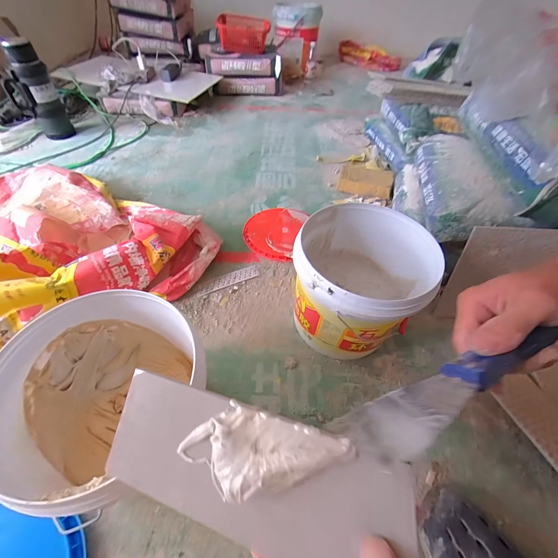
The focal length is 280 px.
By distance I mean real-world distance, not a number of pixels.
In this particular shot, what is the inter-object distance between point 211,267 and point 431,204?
0.590m

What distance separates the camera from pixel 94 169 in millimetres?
1072

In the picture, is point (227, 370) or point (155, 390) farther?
point (227, 370)

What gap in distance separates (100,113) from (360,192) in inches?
53.97

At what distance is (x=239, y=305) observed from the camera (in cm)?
68.7

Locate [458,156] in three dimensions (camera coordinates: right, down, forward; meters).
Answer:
(0.456, -0.313, 0.731)

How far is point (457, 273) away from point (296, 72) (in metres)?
1.880

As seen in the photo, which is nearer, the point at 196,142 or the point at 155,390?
the point at 155,390

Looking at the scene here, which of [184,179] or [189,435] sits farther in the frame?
[184,179]

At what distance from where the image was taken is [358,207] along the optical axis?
1.875ft

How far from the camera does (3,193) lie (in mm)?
827

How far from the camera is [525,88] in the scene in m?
0.573

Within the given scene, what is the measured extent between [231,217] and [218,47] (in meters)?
1.423

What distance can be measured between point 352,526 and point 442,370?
0.134 meters

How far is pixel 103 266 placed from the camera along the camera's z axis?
571mm

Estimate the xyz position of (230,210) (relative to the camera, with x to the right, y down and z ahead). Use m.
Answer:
(-0.168, -0.230, 0.937)

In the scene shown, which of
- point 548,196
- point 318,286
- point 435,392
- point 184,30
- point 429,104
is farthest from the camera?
point 184,30

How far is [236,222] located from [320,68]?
1.691 meters

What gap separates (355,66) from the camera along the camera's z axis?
2.007 meters

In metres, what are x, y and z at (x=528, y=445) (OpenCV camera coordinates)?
(0.456, 0.307, 0.532)

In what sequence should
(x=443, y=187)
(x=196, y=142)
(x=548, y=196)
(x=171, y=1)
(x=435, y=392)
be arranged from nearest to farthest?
(x=435, y=392) < (x=548, y=196) < (x=443, y=187) < (x=196, y=142) < (x=171, y=1)

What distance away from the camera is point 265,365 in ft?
1.956

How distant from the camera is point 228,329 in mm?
645
